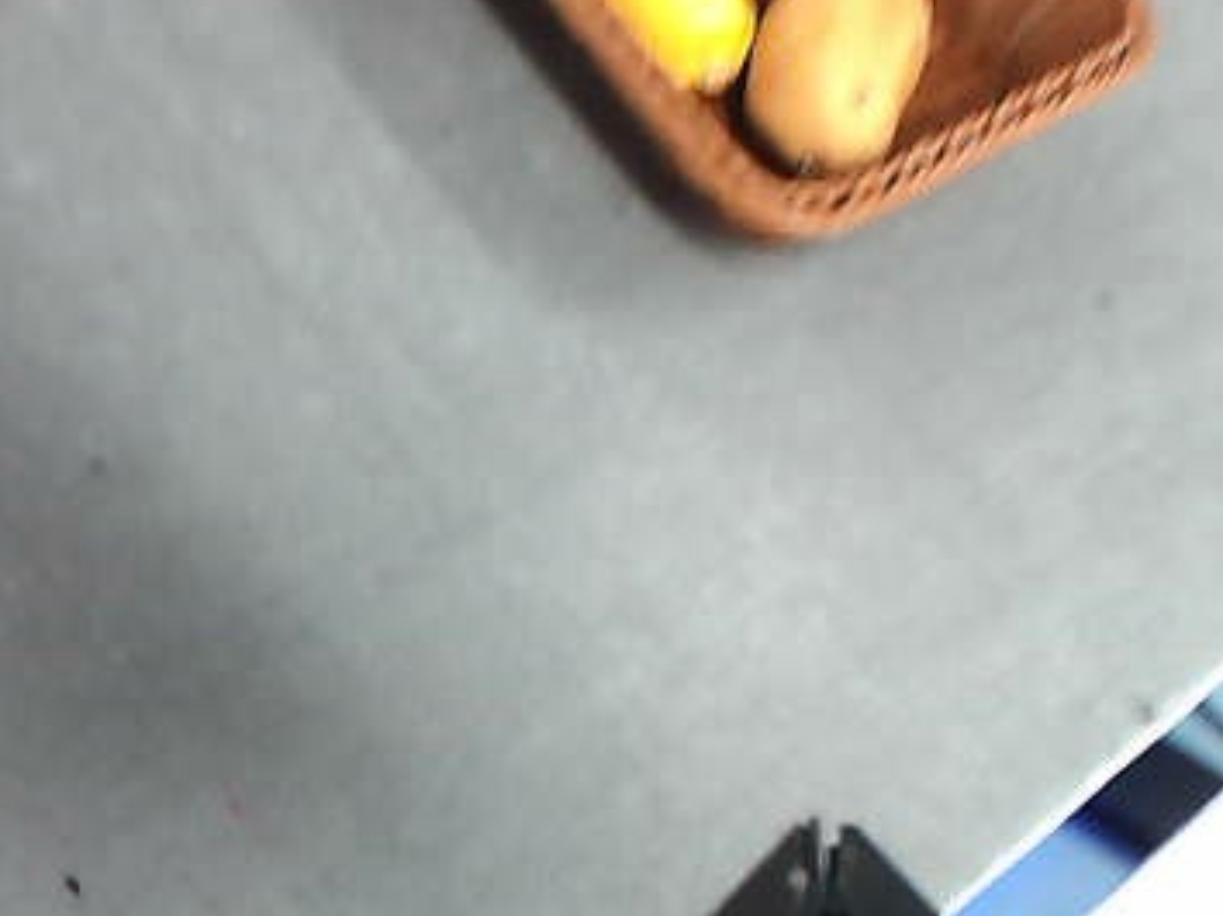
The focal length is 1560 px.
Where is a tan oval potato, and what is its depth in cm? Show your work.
Position in the image: (841, 50)
Endpoints: (761, 22), (915, 73)
Size in the image = √((915 - 761)² + (73 - 22)²) = 162 px
Real size ≈ 5.5 cm
Distance = focal length × real size / size in the image = 1560 × 5.5 / 162 = 53.0 cm
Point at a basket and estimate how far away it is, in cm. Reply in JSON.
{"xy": [1041, 15], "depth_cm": 58.1}
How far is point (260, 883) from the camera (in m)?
0.419
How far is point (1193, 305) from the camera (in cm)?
58.8
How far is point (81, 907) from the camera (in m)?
0.405
